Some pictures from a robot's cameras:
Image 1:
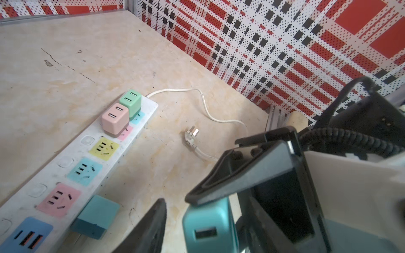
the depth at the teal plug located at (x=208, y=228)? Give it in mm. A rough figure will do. 75
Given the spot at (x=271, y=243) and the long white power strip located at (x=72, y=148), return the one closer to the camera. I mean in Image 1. spot at (x=271, y=243)
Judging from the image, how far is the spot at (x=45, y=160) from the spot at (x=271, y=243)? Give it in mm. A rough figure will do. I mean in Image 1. 343
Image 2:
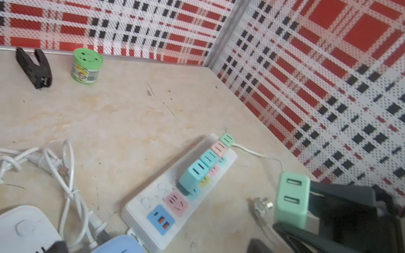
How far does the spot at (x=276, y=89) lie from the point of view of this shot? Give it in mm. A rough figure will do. 858
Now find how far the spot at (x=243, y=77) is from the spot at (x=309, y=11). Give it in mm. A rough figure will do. 277
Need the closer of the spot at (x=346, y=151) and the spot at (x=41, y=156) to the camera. spot at (x=41, y=156)
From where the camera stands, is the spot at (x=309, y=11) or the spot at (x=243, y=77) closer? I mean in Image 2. spot at (x=309, y=11)
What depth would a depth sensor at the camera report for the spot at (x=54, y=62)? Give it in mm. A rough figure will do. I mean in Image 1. 336
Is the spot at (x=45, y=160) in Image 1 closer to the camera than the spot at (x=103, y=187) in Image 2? Yes
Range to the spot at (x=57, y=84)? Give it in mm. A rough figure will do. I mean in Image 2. 456
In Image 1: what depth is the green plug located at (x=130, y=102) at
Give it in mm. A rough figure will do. 266
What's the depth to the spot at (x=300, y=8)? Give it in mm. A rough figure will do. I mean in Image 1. 416
